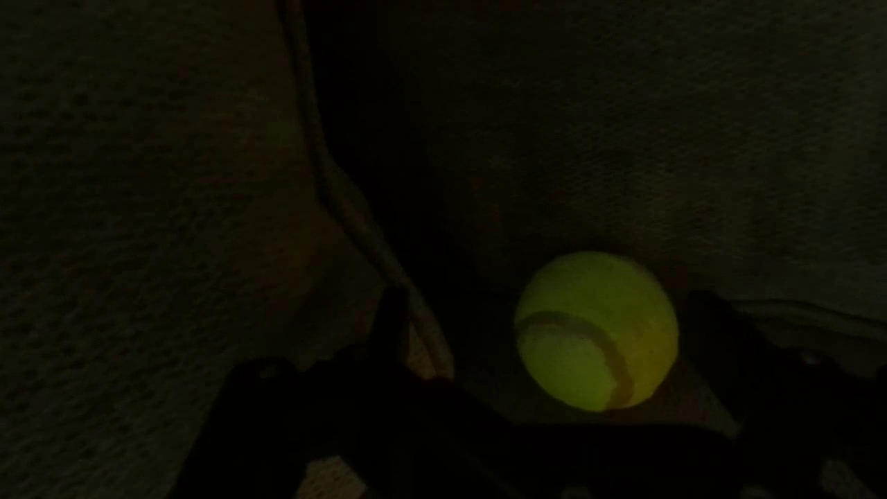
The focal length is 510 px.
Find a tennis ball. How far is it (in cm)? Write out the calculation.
Location: (596, 321)
Edge pixels: (585, 251), (608, 409)
Apparent size = √((608 − 585)² + (409 − 251)²) = 160 px
Real size ≈ 5.9 cm
Distance = focal length × real size ÷ apparent size = 510 × 5.9 ÷ 160 = 18.8 cm
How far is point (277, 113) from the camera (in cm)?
13.9
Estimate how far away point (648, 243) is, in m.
0.201
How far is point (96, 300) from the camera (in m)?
0.102
